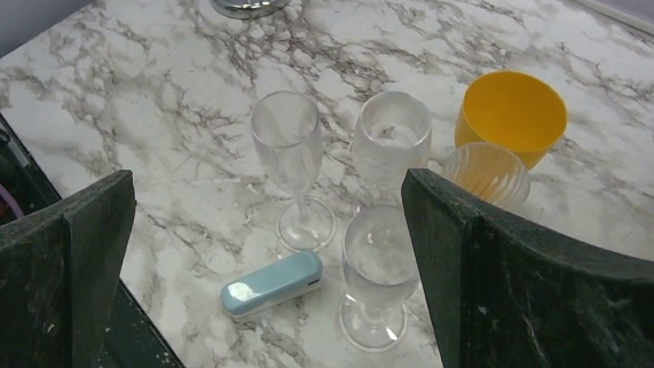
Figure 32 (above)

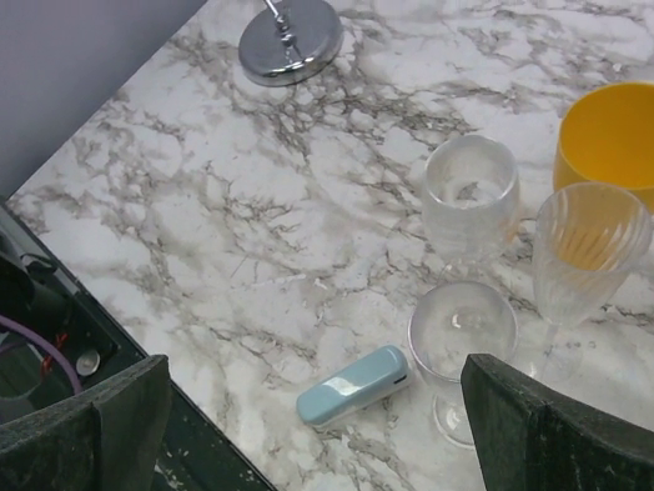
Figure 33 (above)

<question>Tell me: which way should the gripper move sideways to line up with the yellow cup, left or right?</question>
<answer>Right</answer>
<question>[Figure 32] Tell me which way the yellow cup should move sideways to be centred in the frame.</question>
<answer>Left</answer>
